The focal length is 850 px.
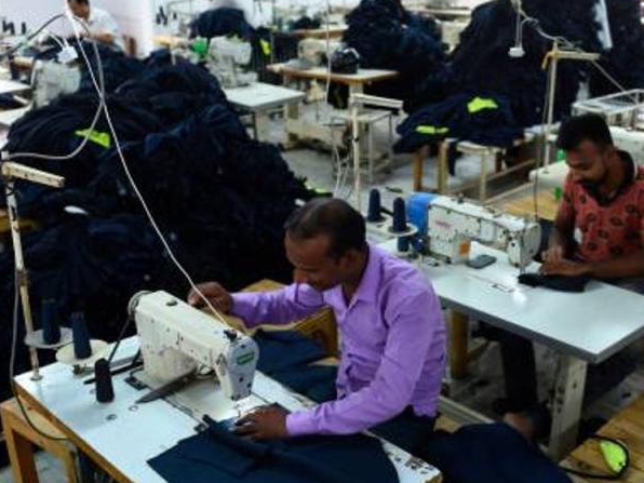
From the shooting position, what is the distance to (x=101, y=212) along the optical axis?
412 cm

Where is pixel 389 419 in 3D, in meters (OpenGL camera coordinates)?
(0.18, -0.48, -2.27)

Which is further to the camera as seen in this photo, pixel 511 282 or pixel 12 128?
pixel 12 128

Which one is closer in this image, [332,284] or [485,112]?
[332,284]

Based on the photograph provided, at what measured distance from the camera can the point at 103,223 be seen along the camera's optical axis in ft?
13.1

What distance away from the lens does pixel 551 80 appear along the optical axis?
10.9 ft

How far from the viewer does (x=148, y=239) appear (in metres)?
4.01

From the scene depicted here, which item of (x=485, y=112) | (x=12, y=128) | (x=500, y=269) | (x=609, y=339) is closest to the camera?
(x=609, y=339)

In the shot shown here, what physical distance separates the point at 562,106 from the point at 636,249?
159 inches

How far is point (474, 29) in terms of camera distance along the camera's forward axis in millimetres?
7040

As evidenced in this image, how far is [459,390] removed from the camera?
3.81 m

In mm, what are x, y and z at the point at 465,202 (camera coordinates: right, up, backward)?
(530, 144, -3135)

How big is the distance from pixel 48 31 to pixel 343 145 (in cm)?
286

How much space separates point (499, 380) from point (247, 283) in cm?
142

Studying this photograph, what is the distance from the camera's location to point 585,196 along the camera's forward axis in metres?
3.37

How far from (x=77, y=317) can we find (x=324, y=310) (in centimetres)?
132

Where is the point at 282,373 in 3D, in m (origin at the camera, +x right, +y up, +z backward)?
(-0.13, -0.42, -2.73)

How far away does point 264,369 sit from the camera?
2.74 metres

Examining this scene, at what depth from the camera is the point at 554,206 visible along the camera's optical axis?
472cm

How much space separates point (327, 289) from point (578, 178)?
5.10ft

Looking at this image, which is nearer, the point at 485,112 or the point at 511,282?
the point at 511,282

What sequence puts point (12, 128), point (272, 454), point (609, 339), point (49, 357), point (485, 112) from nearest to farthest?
point (272, 454)
point (609, 339)
point (49, 357)
point (12, 128)
point (485, 112)

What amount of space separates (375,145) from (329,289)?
578cm
